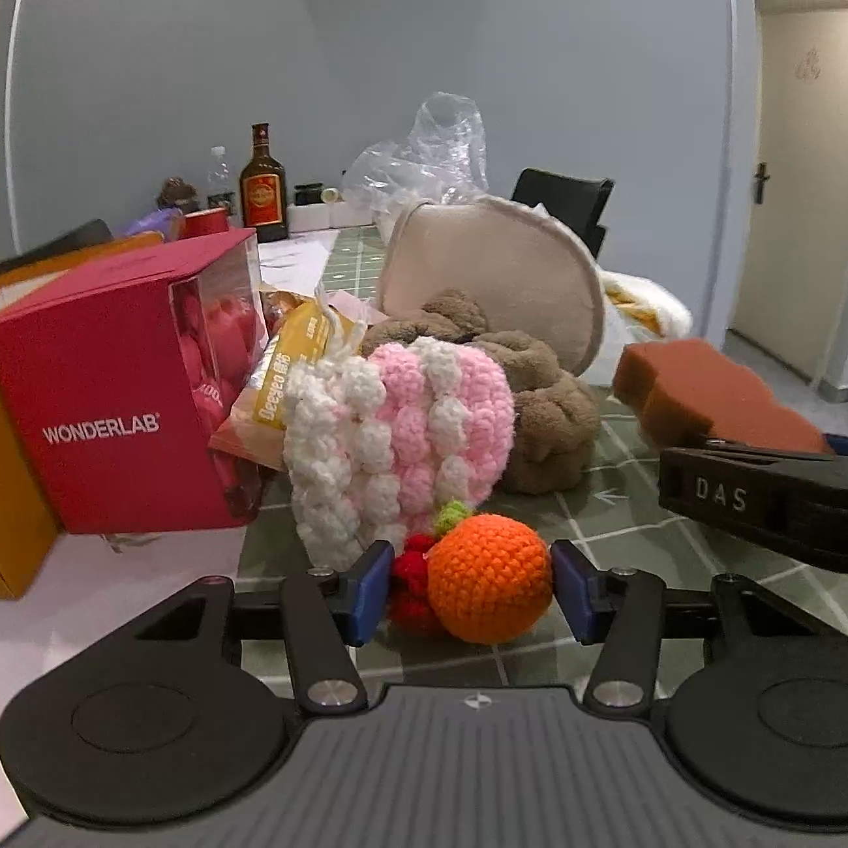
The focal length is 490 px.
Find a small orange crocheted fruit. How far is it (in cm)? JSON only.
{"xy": [487, 569], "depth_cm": 12.7}
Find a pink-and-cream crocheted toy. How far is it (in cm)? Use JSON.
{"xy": [396, 434], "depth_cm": 16.8}
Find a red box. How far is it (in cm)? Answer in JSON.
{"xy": [117, 360], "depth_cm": 14.8}
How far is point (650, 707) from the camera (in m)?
0.058
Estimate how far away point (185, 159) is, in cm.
83.2
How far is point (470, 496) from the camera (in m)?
0.191
